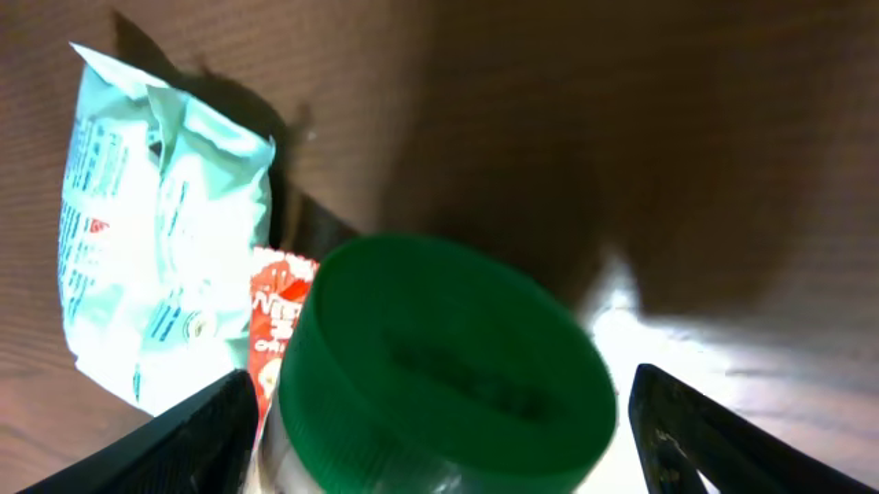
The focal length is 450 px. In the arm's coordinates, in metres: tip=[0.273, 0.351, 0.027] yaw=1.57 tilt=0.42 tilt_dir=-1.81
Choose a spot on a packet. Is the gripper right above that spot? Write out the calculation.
Packet: at (166, 192)
Spot straight below the gripper: (490, 325)
Error right in the picture ≈ -0.092 m
Error up in the picture ≈ 0.036 m
Picture right, in the arm's axes = (cos(yaw), sin(yaw)) = (cos(1.57), sin(1.57)) = (0.001, 1.000)
Picture up, in the arm's axes = (-sin(yaw), cos(yaw)) = (-1.000, 0.001)
Move = error right × picture right + error up × picture up = -0.092 × (0.001, 1.000) + 0.036 × (-1.000, 0.001) = (-0.036, -0.092) m
Target = tip + move = (0.273, 0.351) + (-0.036, -0.092) = (0.237, 0.259) m
Length of the move = √((-0.036)² + (-0.092)²) = 0.099 m
Lined up (within 0.02 m)? 0.099 ≥ 0.02, so no
